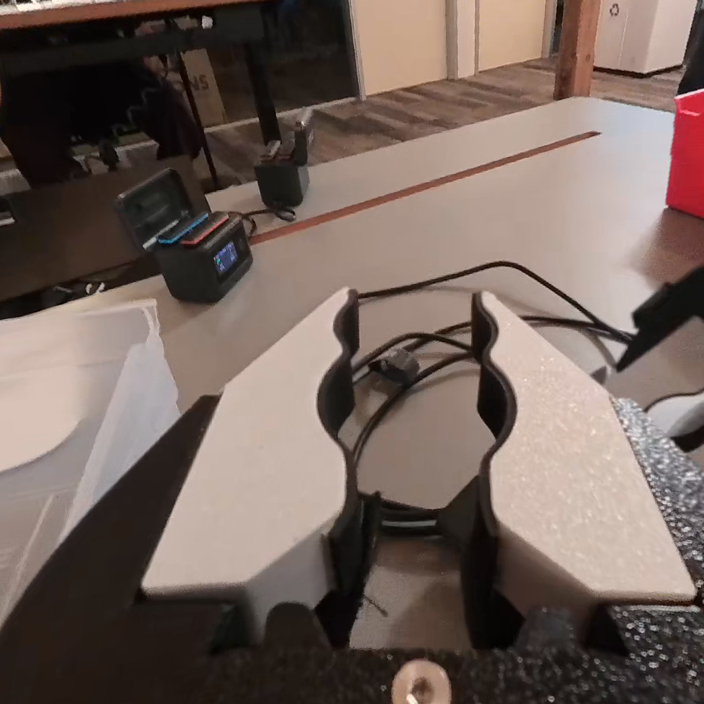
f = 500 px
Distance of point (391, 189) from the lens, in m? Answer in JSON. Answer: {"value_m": 0.601}
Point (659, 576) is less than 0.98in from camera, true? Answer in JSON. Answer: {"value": false}
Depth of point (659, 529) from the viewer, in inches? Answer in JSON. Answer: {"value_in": 2.6}
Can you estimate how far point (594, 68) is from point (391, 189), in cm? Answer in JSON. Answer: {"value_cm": 476.9}
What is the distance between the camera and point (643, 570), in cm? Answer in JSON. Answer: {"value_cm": 6.1}
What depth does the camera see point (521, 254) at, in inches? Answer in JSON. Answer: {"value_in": 17.3}
